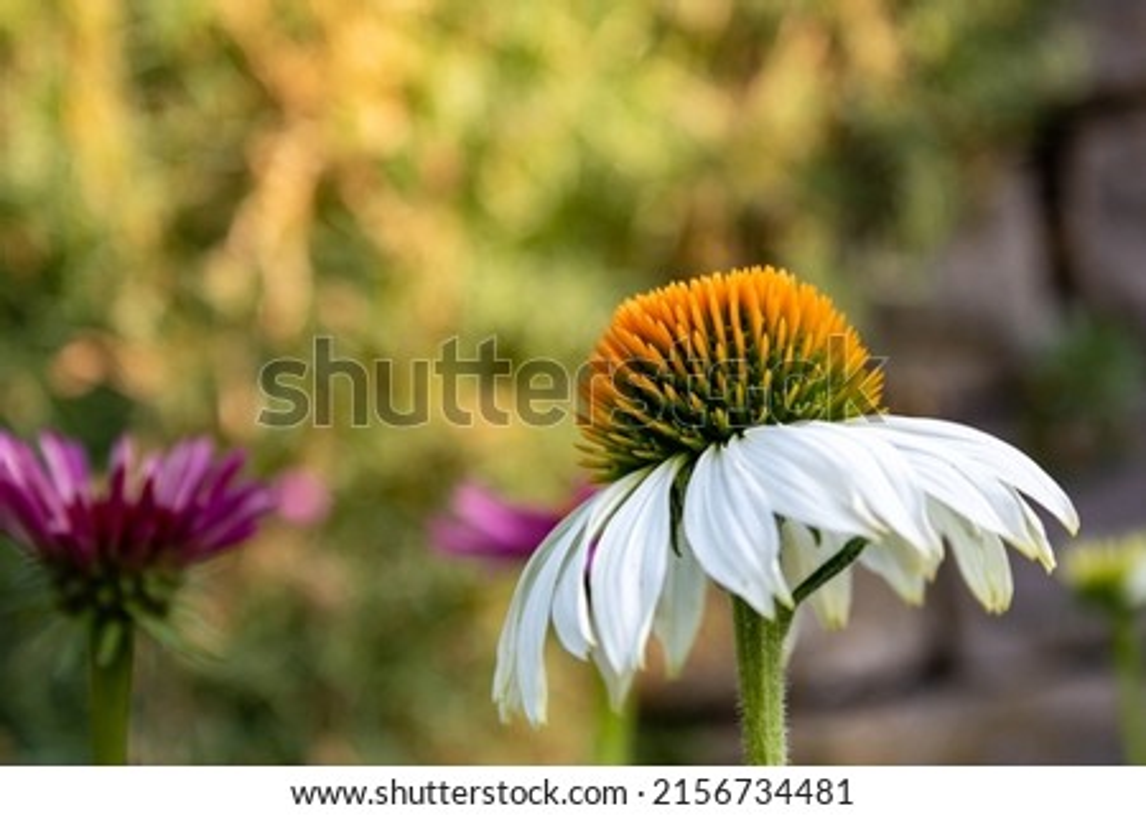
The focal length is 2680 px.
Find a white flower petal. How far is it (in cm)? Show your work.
Location: (533, 622)
Opposite edges: (505, 719), (581, 505)
Apparent size = sqrt((581 - 505)**2 + (719 - 505)**2) = 227 px
Actual size ~ 2.7 cm
Distance = focal length * actual size / apparent size = 2680 * 2.7 / 227 = 31.9 cm
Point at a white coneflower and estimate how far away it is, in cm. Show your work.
Location: (755, 492)
Opposite edges: (525, 568), (1019, 451)
Apparent size = sqrt((1019 - 525)**2 + (568 - 451)**2) = 508 px
Actual size ~ 6.1 cm
Distance = focal length * actual size / apparent size = 2680 * 6.1 / 508 = 32.2 cm
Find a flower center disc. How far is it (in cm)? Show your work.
Location: (719, 367)
Opposite edges: (584, 400), (856, 334)
Apparent size = sqrt((856 - 584)**2 + (400 - 334)**2) = 280 px
Actual size ~ 3.6 cm
Distance = focal length * actual size / apparent size = 2680 * 3.6 / 280 = 34.5 cm
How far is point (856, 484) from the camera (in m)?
0.297
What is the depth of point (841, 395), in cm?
34.5
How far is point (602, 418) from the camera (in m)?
0.346
